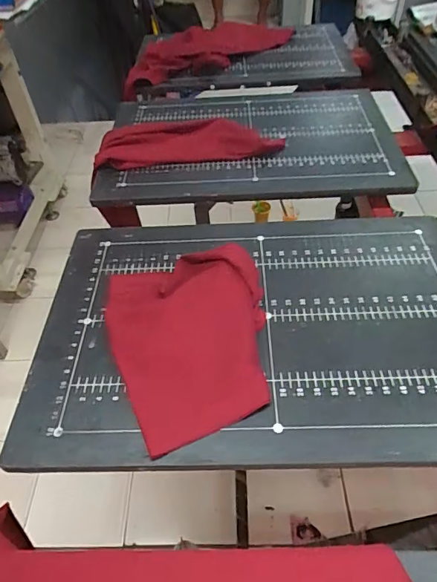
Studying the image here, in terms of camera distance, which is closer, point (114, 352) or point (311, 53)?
point (114, 352)

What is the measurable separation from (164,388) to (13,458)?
18.1 centimetres

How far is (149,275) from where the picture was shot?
64.8 cm

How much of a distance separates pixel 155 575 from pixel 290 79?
1114 mm

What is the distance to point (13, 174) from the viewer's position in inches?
87.43

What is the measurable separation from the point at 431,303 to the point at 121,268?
1.494 feet

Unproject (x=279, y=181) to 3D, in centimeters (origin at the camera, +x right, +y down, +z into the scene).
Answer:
(11.7, -21.0, 81.3)

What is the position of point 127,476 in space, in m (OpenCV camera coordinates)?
(-0.220, 0.448, 1.026)

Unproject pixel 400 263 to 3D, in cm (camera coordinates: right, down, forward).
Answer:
(27.5, -4.2, 64.1)

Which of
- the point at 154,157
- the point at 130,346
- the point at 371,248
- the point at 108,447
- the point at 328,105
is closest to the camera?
the point at 108,447

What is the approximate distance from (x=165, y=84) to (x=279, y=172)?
1.829 ft

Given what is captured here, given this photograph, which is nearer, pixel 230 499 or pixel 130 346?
pixel 130 346

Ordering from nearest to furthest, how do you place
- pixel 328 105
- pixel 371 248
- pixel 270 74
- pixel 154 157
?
pixel 371 248
pixel 154 157
pixel 328 105
pixel 270 74

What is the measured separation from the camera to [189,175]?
2.748 ft

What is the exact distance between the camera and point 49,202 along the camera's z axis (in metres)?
2.525

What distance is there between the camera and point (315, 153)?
33.11 inches

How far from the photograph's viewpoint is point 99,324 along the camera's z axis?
59.1 centimetres

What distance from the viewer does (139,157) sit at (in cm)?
87.3

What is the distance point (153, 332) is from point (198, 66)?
97.5 cm

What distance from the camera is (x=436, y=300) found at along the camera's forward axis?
22.89 inches

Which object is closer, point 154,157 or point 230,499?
point 154,157

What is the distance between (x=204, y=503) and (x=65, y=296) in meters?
0.646

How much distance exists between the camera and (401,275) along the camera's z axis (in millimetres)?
622
